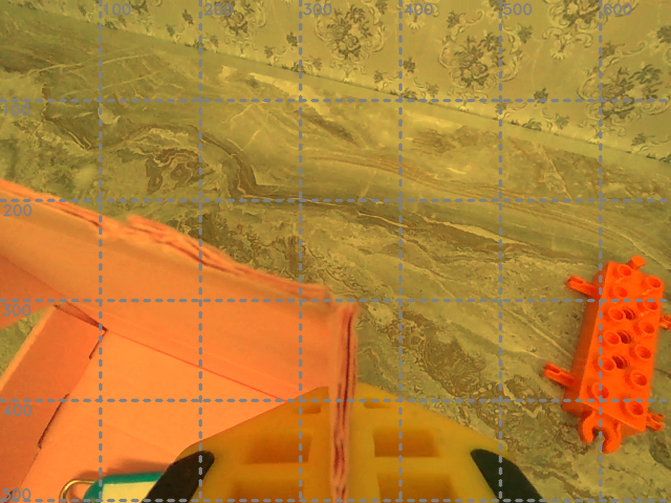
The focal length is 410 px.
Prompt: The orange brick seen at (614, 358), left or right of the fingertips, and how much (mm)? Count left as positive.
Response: -151

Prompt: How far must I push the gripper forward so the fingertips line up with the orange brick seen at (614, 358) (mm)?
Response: 105

